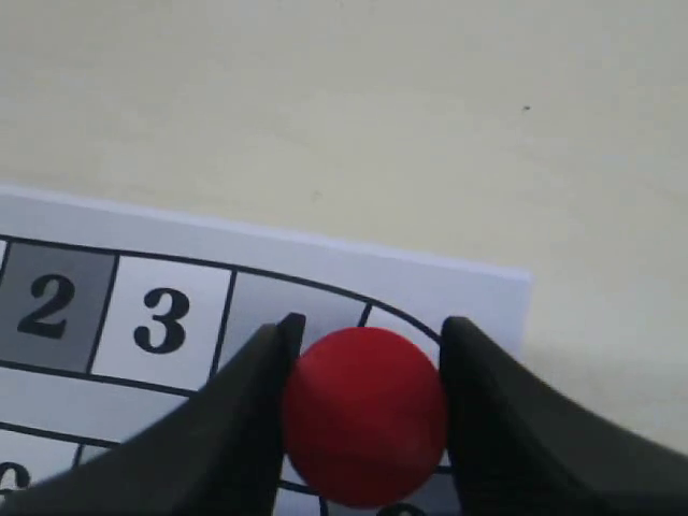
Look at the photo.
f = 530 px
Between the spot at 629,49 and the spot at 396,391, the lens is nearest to the spot at 396,391.
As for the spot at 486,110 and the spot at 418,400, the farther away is the spot at 486,110.
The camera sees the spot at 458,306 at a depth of 0.181 m.
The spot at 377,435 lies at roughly 0.101 m from the camera.
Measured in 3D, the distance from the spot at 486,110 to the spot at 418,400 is 0.129 m.
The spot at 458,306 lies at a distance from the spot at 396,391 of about 0.082 m.
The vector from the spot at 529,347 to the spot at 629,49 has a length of 0.117 m.
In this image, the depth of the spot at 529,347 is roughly 0.176 m.
